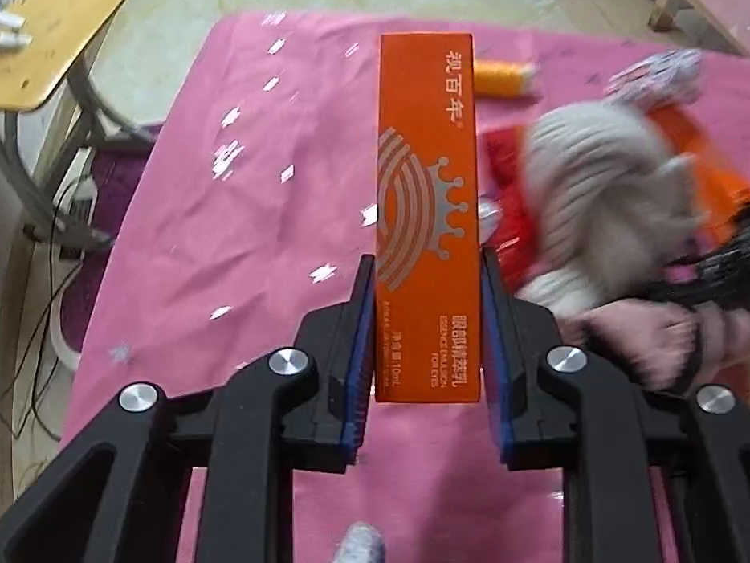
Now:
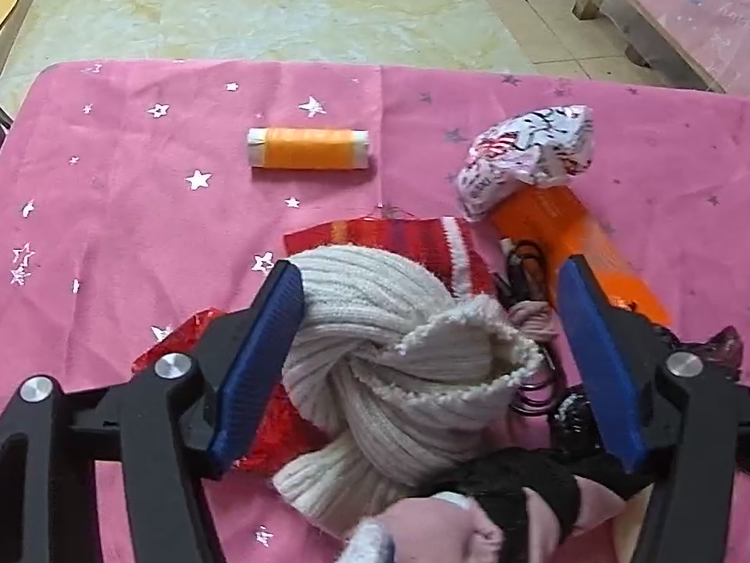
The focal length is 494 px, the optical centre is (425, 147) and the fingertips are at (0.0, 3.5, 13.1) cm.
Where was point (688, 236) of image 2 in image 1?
out of view
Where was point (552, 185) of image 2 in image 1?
[677, 105]
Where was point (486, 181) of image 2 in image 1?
[630, 98]
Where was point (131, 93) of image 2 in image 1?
[317, 37]
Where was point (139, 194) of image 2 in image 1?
[342, 111]
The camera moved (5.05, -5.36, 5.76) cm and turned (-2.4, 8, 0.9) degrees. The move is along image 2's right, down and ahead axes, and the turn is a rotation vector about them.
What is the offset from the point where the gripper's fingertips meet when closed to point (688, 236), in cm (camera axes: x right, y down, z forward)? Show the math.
Match in image 1: out of view, so can't triangulate
Depth by eye ~ 24.9 cm
Right of the camera ~ 14.9 cm
Down from the camera ~ 5.1 cm
Offset = (right, down, depth) - fingertips = (14.9, 5.1, 24.9) - (0.0, 3.5, 13.1) = (14.9, 1.6, 11.8) cm
Between the fingers? no
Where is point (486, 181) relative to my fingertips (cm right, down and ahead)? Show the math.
Match in image 1: (630, 98)
Lens distortion: small
Corrected for the turn = (630, 98) rotated by (2.4, -8, -0.9) degrees = (553, 77)
Parallax in y = 77 - 181 = -104 px
Pixels from centre = 77 - 147 = -70 px
Depth = (focal length * move down - pixels from centre * move ahead) / parallax = (494 * (-5.36) - (-70) * 5.76) / (-104) = (-2647.84 - (-403.2)) / (-104) = -2244.64 / (-104) = 21.6 cm
Right of the camera = (x - centre x) * depth / focal length = (486 - 425) * 21.6 / 494 = 2.7 cm
Down from the camera = (y - centre y) * depth / focal length = (181 - 147) * 21.6 / 494 = 1.5 cm
Offset = (right, down, depth) - fingertips = (2.7, 1.5, 21.6) - (0.0, 3.5, 13.1) = (2.7, -2.0, 8.5) cm
Between the fingers? no
